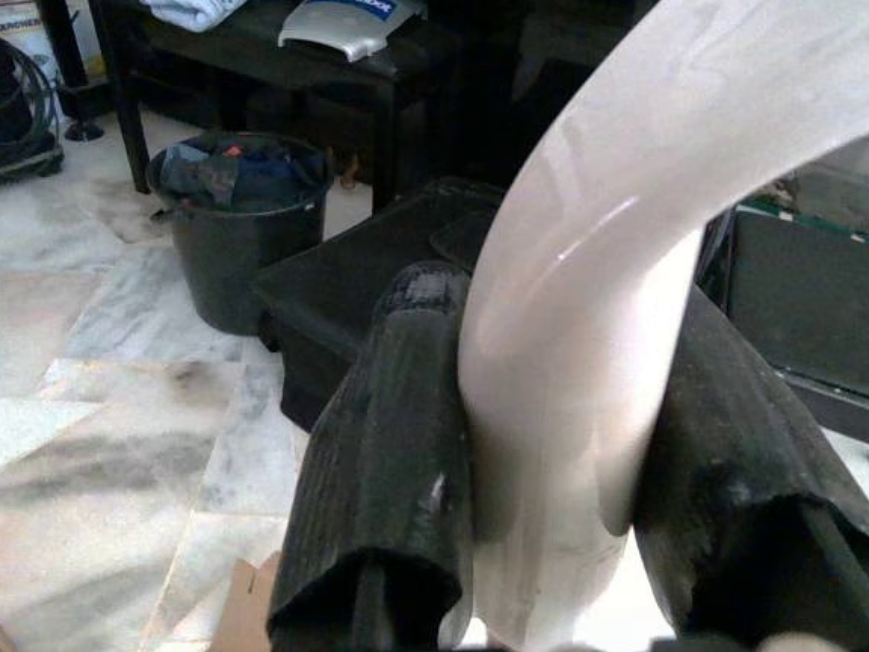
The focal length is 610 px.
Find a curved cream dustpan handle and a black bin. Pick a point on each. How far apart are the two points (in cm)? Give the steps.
Curved cream dustpan handle: pixel (794, 46), depth: about 6.1 cm
Black bin: pixel (224, 247), depth: about 90.5 cm
Offset across the image: about 39.5 cm
Depth offset = 90.5 - 6.1 = 84.4 cm
Total distance = sqrt(offset across the image^2 + depth offset^2) = sqrt(39.5^2 + 84.4^2) = 93.2 cm
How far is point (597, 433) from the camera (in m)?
0.060
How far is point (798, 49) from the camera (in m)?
0.061
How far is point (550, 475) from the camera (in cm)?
6.3
